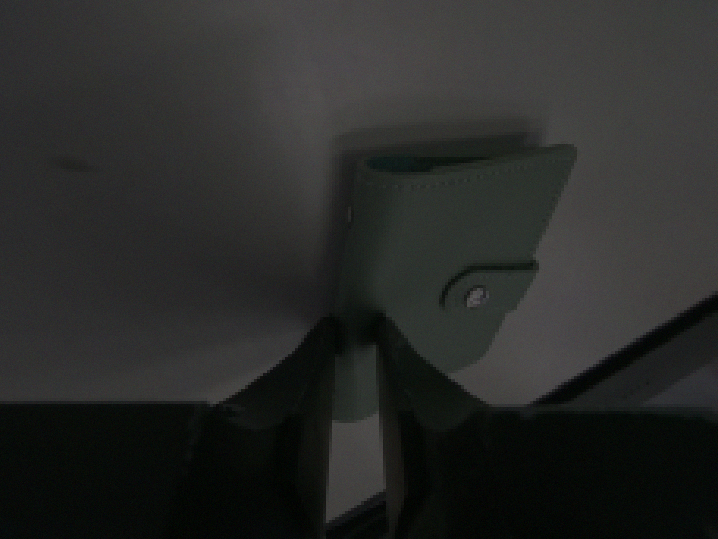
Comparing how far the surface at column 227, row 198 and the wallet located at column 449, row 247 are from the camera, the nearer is the surface at column 227, row 198.
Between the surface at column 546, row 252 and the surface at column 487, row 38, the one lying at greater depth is the surface at column 546, row 252.
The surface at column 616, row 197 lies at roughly 19.1 cm from the camera.
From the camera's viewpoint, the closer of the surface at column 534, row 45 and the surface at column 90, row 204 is the surface at column 90, row 204.
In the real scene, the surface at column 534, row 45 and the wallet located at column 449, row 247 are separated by 6.0 cm, point to point.
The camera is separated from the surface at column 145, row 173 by 9.6 cm.
